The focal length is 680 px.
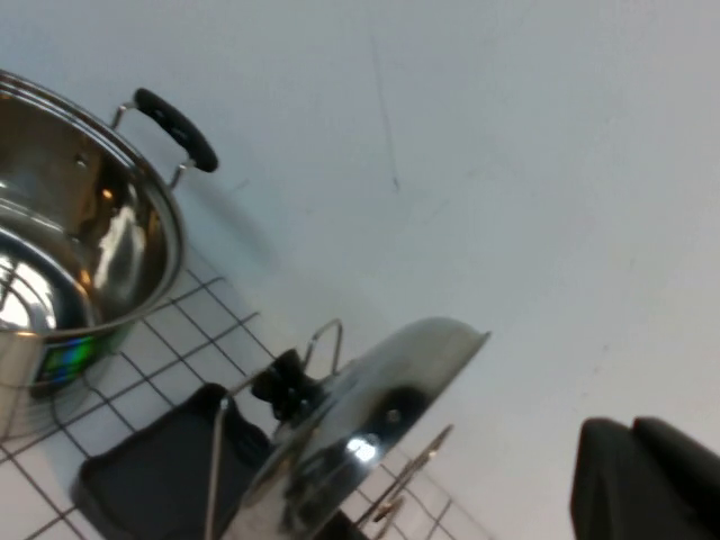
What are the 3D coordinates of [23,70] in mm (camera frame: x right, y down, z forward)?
(-344, -221, 706)

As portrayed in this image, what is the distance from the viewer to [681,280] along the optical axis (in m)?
0.495

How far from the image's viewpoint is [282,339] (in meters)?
0.664

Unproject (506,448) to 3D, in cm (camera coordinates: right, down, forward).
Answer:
(13.2, 14.6, 61.0)

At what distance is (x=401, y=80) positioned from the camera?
1.768 feet

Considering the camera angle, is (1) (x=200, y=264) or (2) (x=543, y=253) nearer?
(2) (x=543, y=253)

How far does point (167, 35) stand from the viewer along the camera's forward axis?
61.7cm

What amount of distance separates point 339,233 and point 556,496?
0.301m

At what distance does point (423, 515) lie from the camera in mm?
599

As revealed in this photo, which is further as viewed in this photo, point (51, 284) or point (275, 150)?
point (275, 150)

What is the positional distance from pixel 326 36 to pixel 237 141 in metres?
0.131

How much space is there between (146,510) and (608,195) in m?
0.391

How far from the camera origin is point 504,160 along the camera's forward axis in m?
0.525

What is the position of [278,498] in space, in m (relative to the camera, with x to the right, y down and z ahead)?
(-0.039, 0.106, 0.339)

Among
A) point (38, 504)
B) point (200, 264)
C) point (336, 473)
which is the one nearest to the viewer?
point (336, 473)

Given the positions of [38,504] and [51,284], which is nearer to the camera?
[38,504]

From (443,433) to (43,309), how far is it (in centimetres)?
35.2

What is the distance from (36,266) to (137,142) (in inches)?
7.40

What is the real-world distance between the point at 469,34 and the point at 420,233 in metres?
0.161

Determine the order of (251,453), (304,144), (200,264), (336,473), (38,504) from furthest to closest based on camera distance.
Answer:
(200,264) → (304,144) → (251,453) → (38,504) → (336,473)

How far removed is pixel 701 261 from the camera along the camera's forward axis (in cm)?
48.4

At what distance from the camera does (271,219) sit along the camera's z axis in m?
0.640

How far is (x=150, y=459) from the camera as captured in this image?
488 millimetres
